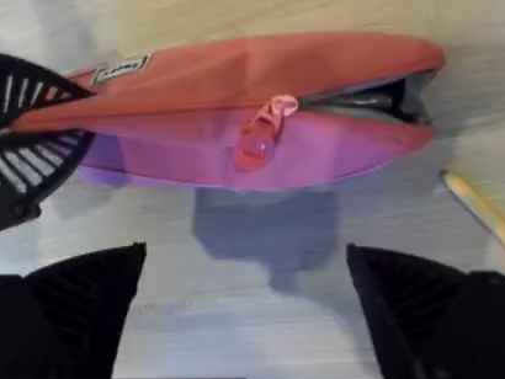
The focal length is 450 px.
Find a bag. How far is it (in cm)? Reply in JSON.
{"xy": [277, 111], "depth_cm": 20.5}
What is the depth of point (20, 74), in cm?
21.8
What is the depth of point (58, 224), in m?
0.352
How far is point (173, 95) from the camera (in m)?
0.221
